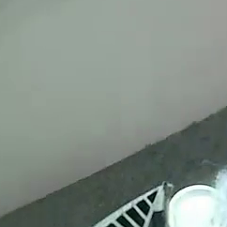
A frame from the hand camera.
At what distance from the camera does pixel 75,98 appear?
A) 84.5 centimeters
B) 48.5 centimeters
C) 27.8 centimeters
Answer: B
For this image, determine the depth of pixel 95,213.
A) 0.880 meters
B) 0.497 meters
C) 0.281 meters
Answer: B
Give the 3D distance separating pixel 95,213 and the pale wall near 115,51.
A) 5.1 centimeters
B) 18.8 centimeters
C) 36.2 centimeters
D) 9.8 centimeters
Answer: B
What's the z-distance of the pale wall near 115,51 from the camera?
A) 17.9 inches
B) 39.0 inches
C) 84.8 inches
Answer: A
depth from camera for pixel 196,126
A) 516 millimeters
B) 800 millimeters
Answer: A
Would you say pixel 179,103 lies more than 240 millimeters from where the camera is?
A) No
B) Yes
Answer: B
